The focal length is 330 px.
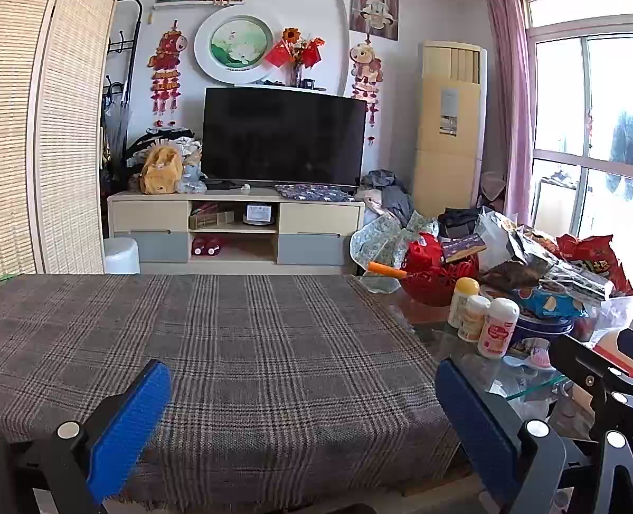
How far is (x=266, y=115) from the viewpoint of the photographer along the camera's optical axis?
6.500 ft

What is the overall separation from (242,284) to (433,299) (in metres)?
0.442

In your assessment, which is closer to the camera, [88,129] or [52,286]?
[52,286]

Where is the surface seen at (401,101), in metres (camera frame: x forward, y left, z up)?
(2.243, -0.656, 1.200)

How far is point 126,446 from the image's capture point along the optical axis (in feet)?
0.243

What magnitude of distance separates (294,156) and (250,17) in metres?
1.121

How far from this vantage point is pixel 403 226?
2.043 m

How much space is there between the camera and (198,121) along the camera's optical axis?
78.77 inches

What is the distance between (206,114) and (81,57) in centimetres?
110.6

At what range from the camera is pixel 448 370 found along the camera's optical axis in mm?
100

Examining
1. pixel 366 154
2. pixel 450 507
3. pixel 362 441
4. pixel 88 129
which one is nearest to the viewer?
pixel 362 441

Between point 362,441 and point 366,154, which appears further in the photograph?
point 366,154

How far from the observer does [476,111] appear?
179.6 cm

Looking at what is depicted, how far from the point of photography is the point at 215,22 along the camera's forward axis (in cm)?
178.0

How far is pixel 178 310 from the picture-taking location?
594mm

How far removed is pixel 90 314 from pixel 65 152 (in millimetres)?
732

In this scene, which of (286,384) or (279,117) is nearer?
(286,384)

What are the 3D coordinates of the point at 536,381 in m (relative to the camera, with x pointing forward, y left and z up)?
(0.451, -0.393, -0.215)

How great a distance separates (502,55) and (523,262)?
6.562ft

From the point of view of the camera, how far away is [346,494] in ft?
1.266

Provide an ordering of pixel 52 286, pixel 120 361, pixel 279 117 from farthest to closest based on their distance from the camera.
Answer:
pixel 279 117 > pixel 52 286 > pixel 120 361

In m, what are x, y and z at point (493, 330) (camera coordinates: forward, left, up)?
(0.508, -0.317, -0.127)

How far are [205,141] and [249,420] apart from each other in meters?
1.951
